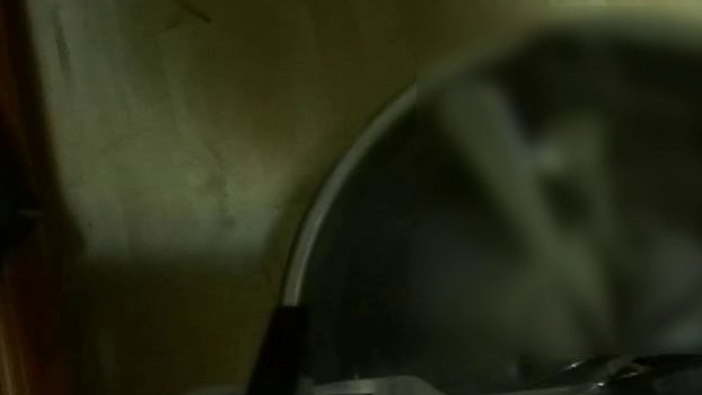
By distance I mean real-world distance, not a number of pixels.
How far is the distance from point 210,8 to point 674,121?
0.888 feet

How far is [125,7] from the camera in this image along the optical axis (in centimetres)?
48.4

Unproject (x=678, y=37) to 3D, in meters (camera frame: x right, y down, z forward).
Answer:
(0.097, -0.047, 0.247)

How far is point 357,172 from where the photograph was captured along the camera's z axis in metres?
0.290

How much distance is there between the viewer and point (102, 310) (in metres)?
0.480

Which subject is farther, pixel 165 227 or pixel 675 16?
pixel 165 227

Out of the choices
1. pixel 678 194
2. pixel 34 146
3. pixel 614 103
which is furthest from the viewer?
pixel 34 146

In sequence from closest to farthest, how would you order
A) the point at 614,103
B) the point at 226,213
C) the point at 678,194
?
the point at 614,103 < the point at 678,194 < the point at 226,213

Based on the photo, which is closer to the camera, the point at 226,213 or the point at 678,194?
the point at 678,194

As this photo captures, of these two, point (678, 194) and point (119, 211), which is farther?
point (119, 211)

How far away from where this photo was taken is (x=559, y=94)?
0.268 m

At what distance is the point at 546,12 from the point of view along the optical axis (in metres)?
0.381

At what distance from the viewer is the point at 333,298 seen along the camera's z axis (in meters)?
0.304

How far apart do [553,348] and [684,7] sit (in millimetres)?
157

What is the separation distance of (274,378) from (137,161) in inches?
14.46

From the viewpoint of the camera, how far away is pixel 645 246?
0.347 metres

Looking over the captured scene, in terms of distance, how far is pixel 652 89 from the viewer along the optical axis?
269mm

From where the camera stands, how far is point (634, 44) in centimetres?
25.4

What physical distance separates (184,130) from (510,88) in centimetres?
23.8

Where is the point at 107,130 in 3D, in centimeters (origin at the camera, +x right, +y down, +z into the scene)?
(-14.0, -3.8, 48.5)

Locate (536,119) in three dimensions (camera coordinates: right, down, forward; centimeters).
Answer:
(6.2, -2.6, 27.6)

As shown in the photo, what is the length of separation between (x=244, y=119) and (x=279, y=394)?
1.091 ft

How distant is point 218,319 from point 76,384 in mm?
106
